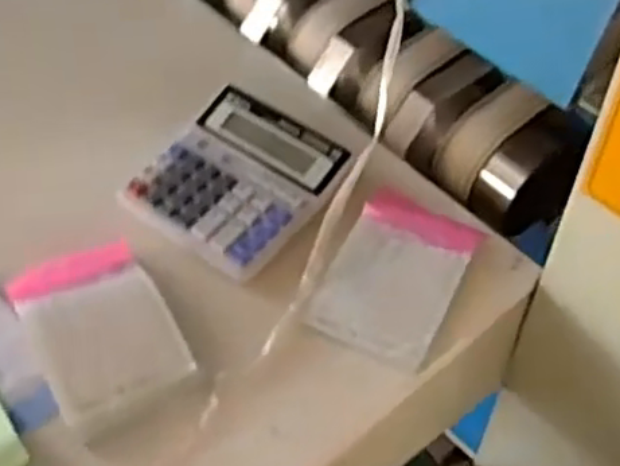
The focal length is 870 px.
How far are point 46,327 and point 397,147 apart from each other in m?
0.359

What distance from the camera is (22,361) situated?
69.5 centimetres

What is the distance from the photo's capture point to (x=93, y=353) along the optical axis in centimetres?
67.7

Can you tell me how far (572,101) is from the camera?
65.0 centimetres

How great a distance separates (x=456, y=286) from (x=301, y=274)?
0.130 metres

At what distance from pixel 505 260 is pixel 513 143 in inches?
5.09

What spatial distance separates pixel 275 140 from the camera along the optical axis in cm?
80.8

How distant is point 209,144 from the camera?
2.676 feet

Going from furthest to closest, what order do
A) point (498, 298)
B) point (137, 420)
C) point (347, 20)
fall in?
point (347, 20) > point (498, 298) > point (137, 420)

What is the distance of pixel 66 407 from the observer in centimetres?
65.5

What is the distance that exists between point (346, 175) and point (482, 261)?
141 millimetres

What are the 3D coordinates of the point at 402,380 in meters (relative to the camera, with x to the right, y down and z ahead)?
(0.072, 0.115, 0.674)

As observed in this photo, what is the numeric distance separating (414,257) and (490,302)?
73 millimetres

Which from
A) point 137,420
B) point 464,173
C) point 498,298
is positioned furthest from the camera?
point 464,173

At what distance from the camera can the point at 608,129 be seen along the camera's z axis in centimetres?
59.0

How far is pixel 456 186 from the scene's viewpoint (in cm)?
82.2

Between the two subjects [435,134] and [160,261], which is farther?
[435,134]

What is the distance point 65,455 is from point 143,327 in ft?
0.377

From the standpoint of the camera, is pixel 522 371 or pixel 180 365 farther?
pixel 522 371

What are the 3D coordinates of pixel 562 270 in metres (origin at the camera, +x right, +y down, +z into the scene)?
(0.206, 0.030, 0.703)

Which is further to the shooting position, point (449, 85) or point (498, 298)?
point (449, 85)

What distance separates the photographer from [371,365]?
0.683 m

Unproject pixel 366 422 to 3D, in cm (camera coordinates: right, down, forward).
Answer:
(4.3, 14.4, 66.1)
